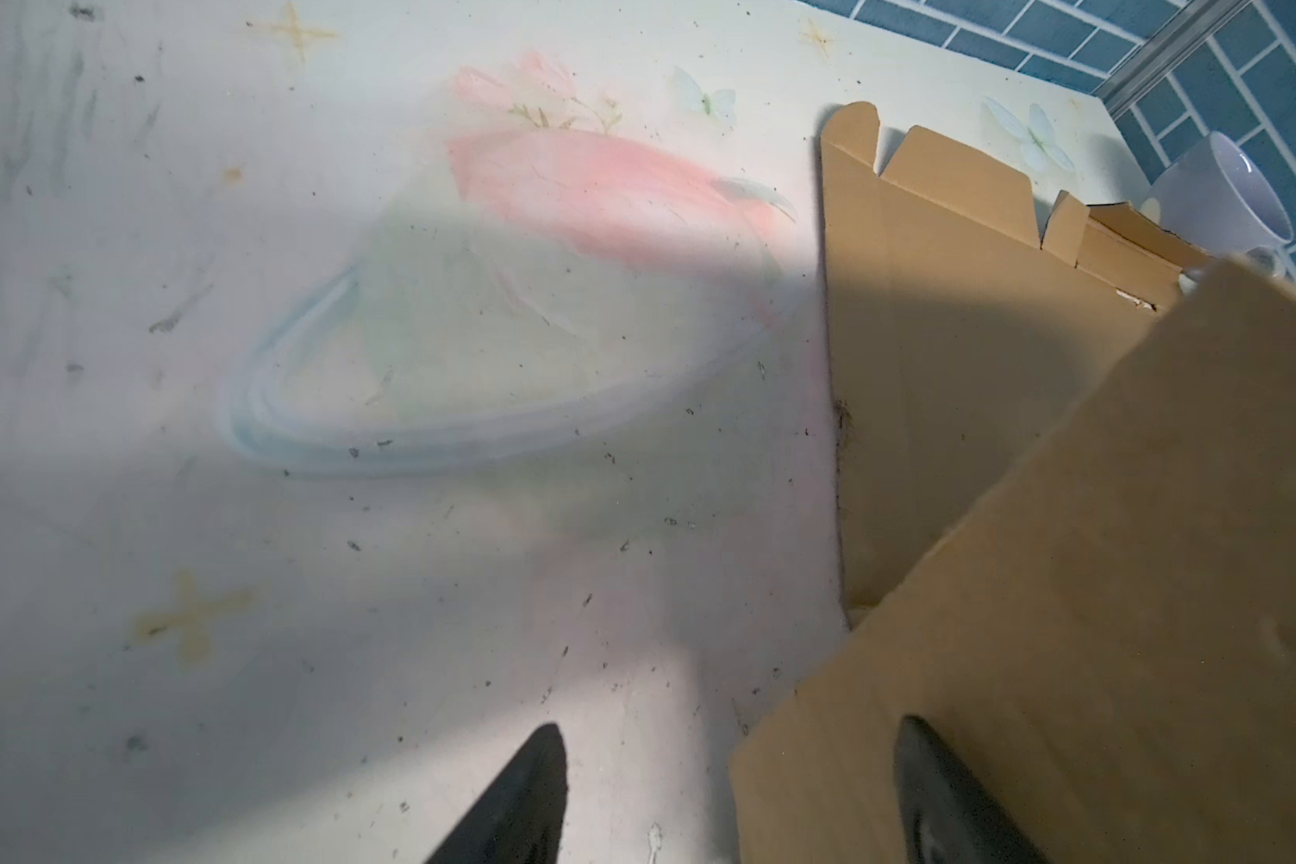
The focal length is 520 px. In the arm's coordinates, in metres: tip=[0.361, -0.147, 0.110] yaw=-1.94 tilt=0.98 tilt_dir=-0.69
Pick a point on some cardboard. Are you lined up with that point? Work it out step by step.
Cardboard: at (1275, 624)
Spot straight below the gripper: (593, 727)
Gap right in the image ≈ 0.028 m
Gap up in the image ≈ 0.012 m
Image right, in the arm's axes = (cos(yaw), sin(yaw)) = (cos(-1.94), sin(-1.94)) = (-0.361, -0.933)
Image up, in the arm's axes = (-sin(yaw), cos(yaw)) = (0.933, -0.361)
Move = gap right × image right + gap up × image up = 0.028 × (-0.361, -0.933) + 0.012 × (0.933, -0.361) = (0.001, -0.030) m
Target = tip + move = (0.361, -0.147) + (0.001, -0.030) = (0.362, -0.177) m
Length of the move = √(0.001² + (-0.030)²) = 0.030 m
Lined up (within 0.02 m)? 0.030 ≥ 0.02, so no
